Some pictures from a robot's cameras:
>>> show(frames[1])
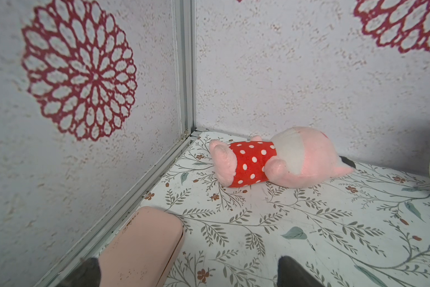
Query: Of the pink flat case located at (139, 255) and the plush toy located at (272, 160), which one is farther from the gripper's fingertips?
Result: The plush toy
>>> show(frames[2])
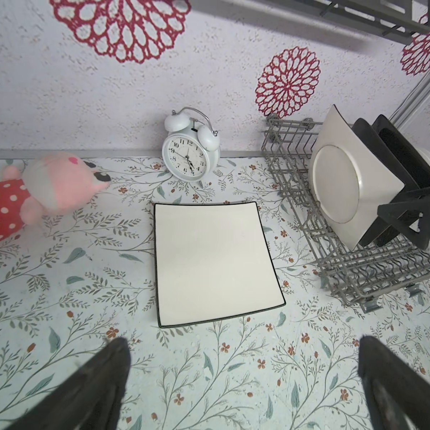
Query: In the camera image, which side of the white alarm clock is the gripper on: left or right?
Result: Right
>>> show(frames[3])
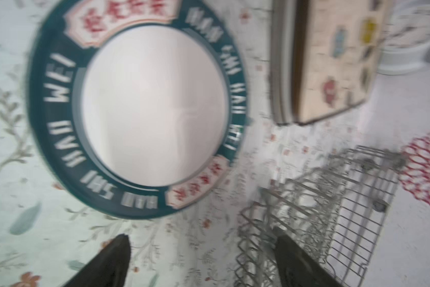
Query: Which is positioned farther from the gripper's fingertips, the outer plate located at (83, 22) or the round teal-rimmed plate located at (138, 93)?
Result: The outer plate
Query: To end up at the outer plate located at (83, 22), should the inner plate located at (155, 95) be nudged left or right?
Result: Left
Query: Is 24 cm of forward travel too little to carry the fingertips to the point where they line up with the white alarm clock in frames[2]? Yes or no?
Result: Yes
